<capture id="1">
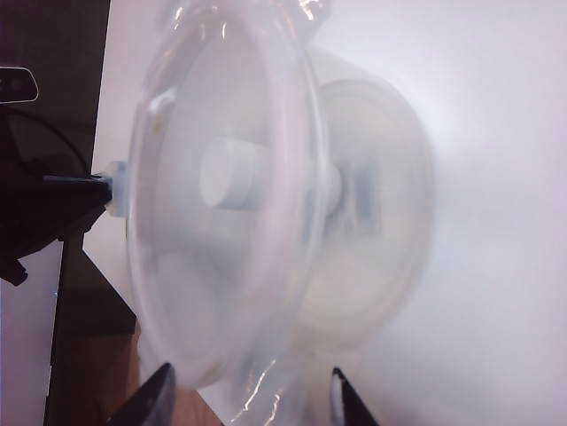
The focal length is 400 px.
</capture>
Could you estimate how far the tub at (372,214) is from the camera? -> 0.201 m
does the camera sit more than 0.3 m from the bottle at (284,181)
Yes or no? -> no
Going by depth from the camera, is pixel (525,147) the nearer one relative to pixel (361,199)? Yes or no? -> yes
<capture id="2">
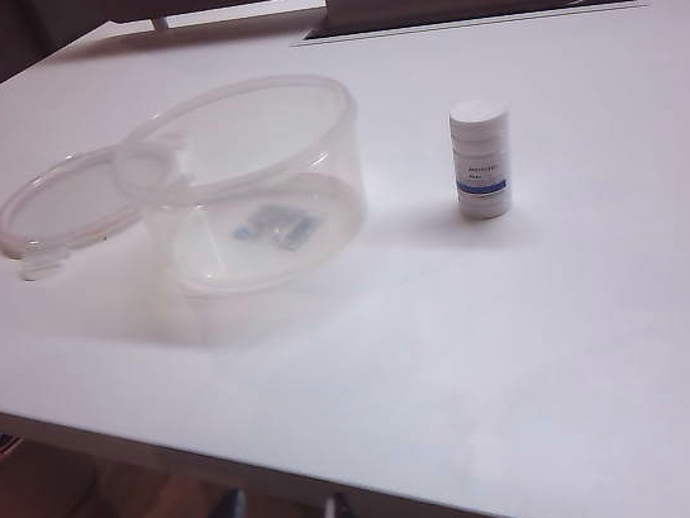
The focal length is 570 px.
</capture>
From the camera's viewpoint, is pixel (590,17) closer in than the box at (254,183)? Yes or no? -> no
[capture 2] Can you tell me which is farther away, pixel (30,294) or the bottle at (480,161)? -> pixel (30,294)
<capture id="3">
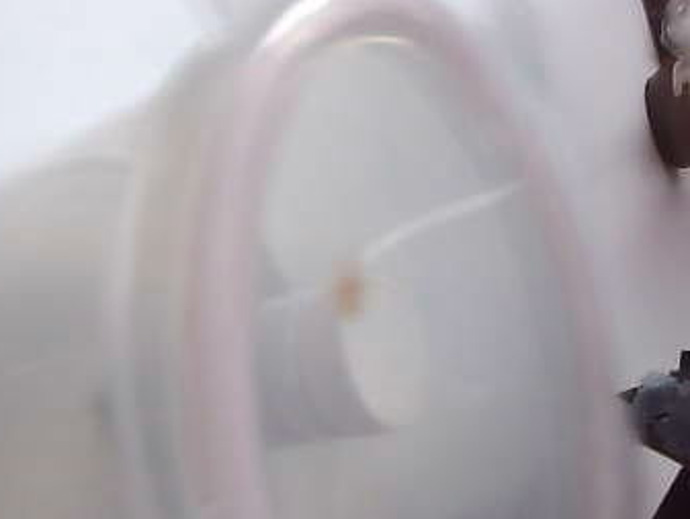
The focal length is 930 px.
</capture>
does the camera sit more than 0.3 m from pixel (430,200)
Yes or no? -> no
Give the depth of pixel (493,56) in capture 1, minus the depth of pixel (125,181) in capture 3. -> -0.073 m
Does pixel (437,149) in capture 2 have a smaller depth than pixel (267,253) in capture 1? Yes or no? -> no
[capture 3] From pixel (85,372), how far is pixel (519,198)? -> 0.109 m
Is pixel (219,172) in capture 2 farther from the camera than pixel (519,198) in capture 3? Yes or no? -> yes
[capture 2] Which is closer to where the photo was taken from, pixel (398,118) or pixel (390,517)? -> pixel (390,517)
